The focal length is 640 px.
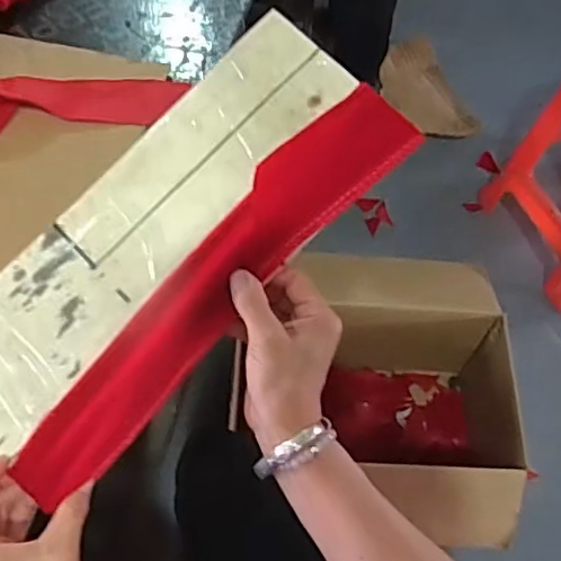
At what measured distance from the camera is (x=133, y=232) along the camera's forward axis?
1.516 feet

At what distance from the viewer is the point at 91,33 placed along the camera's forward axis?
2.548 feet

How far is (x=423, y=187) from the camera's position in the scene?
1.534 m

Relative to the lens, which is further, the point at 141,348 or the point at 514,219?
the point at 514,219

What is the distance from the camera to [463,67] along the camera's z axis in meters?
1.932

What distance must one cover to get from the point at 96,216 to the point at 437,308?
839 mm

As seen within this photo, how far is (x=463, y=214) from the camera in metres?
1.530

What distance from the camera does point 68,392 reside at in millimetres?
440

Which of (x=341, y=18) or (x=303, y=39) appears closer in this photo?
(x=303, y=39)

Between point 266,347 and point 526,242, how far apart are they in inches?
46.78

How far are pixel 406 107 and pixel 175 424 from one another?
3.304 feet

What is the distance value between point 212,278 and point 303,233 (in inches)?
2.82

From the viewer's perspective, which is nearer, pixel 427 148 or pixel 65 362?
pixel 65 362

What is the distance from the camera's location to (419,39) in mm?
1966

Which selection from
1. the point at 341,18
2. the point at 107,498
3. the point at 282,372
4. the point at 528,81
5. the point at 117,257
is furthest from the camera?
the point at 528,81

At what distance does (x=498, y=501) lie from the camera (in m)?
0.948

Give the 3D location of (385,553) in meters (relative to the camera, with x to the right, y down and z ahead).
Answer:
(0.067, 0.173, 0.403)

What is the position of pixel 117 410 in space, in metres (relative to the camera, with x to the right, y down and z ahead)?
(-0.110, 0.088, 0.428)

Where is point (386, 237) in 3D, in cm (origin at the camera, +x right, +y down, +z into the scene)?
(24.9, -10.1, 150.6)

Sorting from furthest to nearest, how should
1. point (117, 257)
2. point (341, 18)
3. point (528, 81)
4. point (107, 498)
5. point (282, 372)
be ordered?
point (528, 81), point (341, 18), point (107, 498), point (117, 257), point (282, 372)

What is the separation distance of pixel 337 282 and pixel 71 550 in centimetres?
92.0

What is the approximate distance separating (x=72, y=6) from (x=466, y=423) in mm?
988

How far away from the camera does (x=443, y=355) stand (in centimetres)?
128.2
